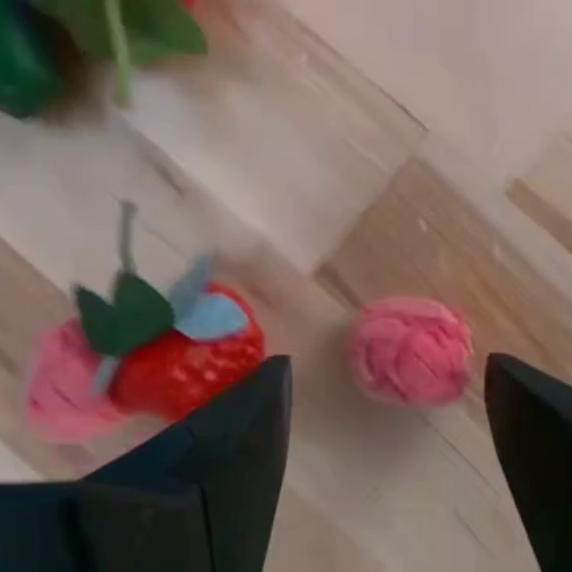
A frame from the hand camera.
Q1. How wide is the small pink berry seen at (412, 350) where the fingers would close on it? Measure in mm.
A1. 28 mm.

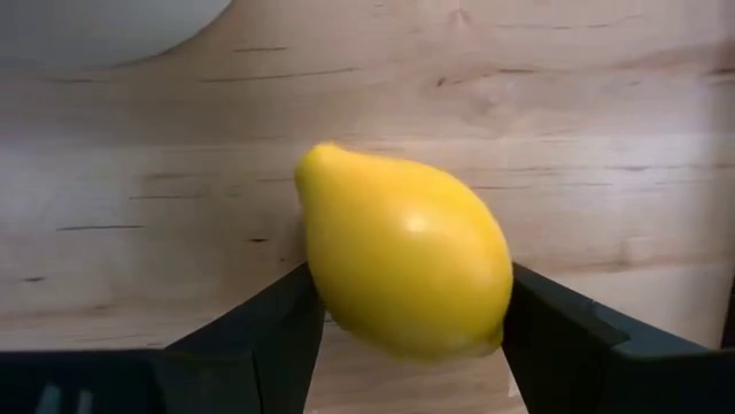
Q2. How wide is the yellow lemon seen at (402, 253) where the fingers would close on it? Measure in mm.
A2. 46 mm.

